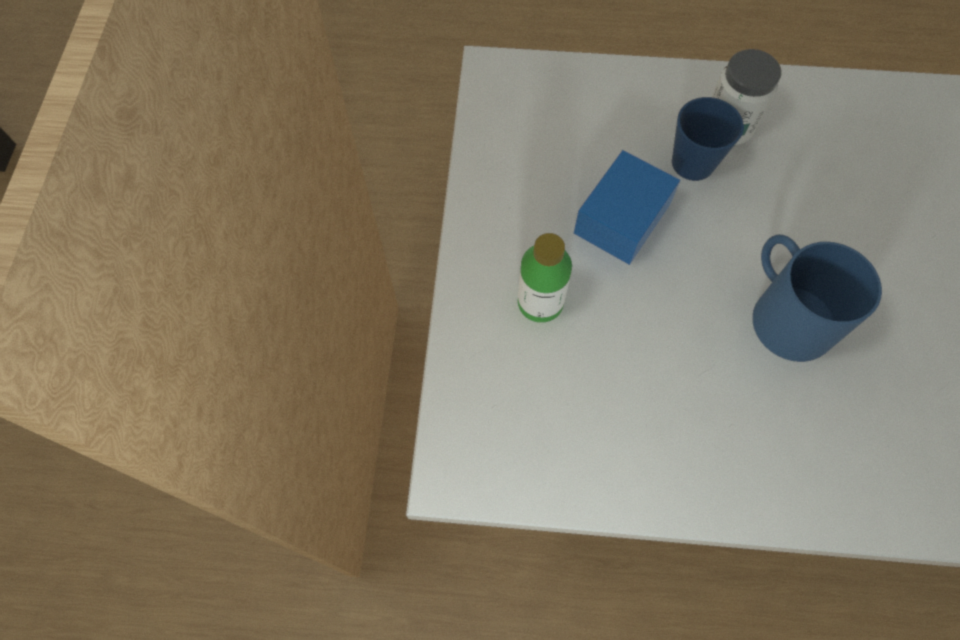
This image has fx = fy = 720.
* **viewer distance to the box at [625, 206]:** 80.4cm
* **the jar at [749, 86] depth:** 80.7cm
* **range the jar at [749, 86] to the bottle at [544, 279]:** 33.4cm
